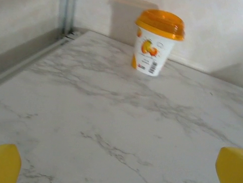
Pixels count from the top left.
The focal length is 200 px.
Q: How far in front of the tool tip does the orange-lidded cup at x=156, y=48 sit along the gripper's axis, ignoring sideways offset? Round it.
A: Roughly 30 cm ahead of the tips.
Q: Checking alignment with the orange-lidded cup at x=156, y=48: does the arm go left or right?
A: From what I can see, right.
